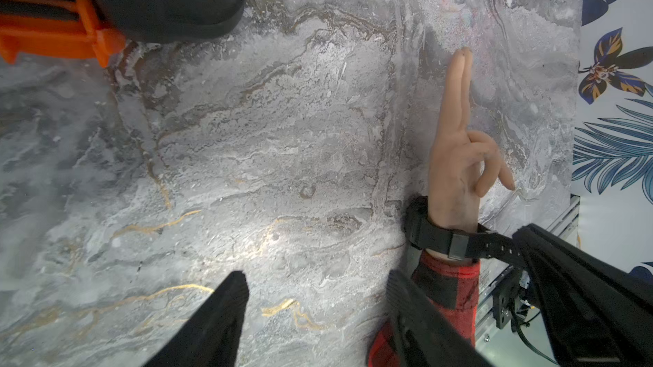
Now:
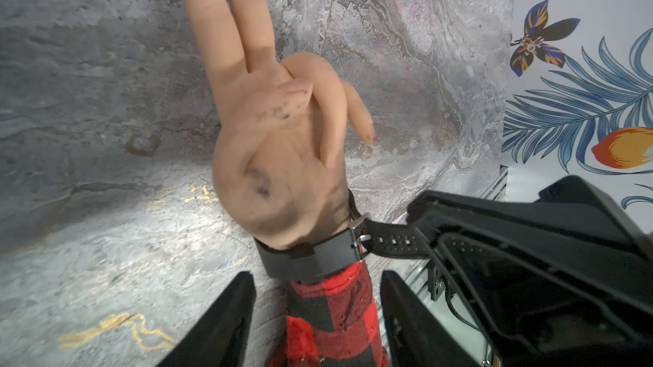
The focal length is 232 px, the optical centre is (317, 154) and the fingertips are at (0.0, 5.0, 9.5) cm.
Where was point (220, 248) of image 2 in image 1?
[340, 261]
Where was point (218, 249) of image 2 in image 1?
[339, 262]
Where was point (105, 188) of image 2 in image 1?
[288, 219]
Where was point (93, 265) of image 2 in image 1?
[280, 266]
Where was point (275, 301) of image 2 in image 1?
[371, 306]
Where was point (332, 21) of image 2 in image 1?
[417, 92]
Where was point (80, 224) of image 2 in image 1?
[277, 240]
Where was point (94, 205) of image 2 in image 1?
[283, 229]
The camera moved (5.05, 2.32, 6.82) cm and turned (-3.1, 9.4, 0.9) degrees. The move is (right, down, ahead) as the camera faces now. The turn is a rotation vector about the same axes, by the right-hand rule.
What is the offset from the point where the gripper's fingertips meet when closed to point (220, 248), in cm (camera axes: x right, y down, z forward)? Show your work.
In image 1: (340, 261)
Lens distortion: small
With the camera's turn undone = (340, 261) rotated by (3.1, -9.4, -0.9) degrees = (303, 246)
Parallax in x = 303 − 220 = 83 px
Pixels from centre = 303 − 317 = -14 px
Depth = (focal length × move right − pixels from centre × move ahead) ÷ parallax = (232 × 5.05 − (-14) × 6.82) ÷ 83 = (1171.6 − (-95.48)) ÷ 83 = 1267.08 ÷ 83 = 15.3 cm
Right of the camera ≈ -6.4 cm
Down from the camera ≈ 5.9 cm
Offset = (right, down, depth) − fingertips = (-6.4, 5.9, 15.3) − (0.0, 5.0, 9.5) = (-6.4, 0.9, 5.8) cm
Is that point where the fingertips would close? no
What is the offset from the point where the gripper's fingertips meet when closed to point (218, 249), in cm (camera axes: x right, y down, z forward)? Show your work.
In image 1: (339, 262)
Lens distortion: small
With the camera's turn undone = (339, 262) rotated by (3.1, -9.4, -0.9) degrees = (302, 247)
Parallax in x = 302 − 218 = 84 px
Pixels from centre = 302 − 317 = -15 px
Depth = (focal length × move right − pixels from centre × move ahead) ÷ parallax = (232 × 5.05 − (-15) × 6.82) ÷ 84 = (1171.6 − (-102.3)) ÷ 84 = 1273.9 ÷ 84 = 15.2 cm
Right of the camera ≈ -6.5 cm
Down from the camera ≈ 5.8 cm
Offset = (right, down, depth) − fingertips = (-6.5, 5.8, 15.2) − (0.0, 5.0, 9.5) = (-6.5, 0.8, 5.7) cm
Is that point where the fingertips would close? no
